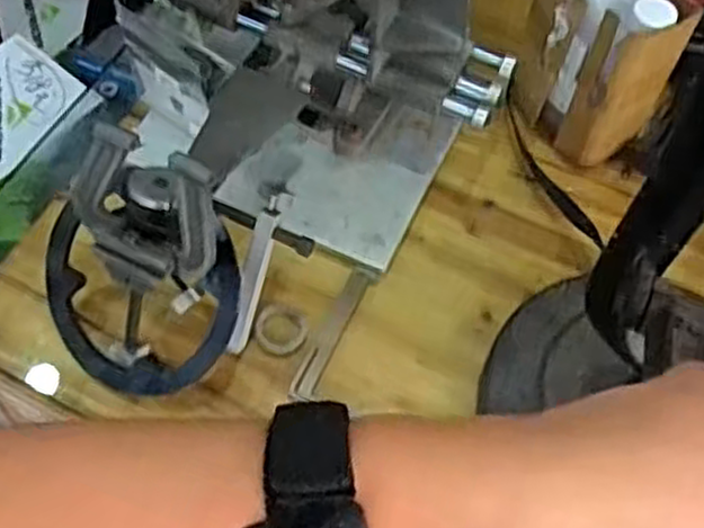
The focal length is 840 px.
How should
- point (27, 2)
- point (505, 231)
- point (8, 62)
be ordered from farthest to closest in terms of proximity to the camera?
1. point (27, 2)
2. point (8, 62)
3. point (505, 231)

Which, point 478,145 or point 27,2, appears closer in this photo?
point 478,145

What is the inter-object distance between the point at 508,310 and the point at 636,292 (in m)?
0.265

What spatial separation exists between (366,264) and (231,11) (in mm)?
263

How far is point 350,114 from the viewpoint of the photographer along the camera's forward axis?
2.696 feet

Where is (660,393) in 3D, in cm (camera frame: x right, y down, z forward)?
(9.2, 3.9, 25.6)

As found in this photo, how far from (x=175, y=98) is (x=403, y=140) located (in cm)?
22.7

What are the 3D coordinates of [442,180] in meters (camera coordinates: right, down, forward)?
(0.088, -0.082, 0.824)

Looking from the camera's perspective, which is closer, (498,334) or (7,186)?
(498,334)

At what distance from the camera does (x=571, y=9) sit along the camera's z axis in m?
0.717

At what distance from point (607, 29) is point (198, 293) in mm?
407

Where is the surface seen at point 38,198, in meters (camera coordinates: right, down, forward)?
(-0.312, -0.065, 0.833)

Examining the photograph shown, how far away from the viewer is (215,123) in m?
0.706

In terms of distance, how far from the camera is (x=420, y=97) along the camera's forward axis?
2.486 ft

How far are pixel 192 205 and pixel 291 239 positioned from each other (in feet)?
0.369

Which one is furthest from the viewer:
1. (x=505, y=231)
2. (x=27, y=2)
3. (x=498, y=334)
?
(x=27, y=2)

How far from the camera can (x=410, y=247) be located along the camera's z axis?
78.1cm

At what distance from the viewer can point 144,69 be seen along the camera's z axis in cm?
80.7

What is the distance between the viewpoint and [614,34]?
2.315ft

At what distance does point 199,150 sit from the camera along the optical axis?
2.243 feet

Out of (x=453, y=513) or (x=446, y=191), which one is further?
(x=446, y=191)

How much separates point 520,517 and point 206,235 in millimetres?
412

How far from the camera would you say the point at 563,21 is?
2.392 feet
